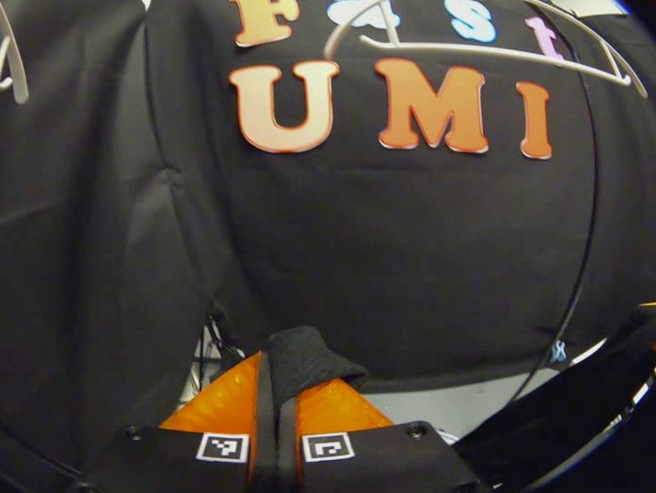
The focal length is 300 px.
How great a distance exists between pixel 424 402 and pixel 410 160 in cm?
108.3

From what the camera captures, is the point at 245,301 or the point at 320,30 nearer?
the point at 320,30

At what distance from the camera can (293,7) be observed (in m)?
0.59

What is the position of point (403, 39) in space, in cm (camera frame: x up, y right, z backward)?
(65.5, 25.9, -62.7)

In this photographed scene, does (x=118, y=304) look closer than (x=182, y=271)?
Yes

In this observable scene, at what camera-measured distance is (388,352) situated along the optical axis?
41.28 inches

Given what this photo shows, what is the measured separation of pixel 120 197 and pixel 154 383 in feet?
2.22

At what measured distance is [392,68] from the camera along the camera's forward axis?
2.241ft

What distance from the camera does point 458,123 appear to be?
74.7cm

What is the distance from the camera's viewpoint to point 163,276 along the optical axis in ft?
2.59

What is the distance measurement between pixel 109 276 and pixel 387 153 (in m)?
0.87

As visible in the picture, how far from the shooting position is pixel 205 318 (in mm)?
935

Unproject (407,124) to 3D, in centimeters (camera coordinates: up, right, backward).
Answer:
(38.6, 24.4, -75.6)

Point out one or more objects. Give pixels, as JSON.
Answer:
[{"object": "black garment", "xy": [305, 350]}]

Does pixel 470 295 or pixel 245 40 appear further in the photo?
pixel 470 295

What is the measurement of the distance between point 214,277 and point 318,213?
429 millimetres

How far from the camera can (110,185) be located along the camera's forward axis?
0.62 meters

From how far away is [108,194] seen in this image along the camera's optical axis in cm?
61.2
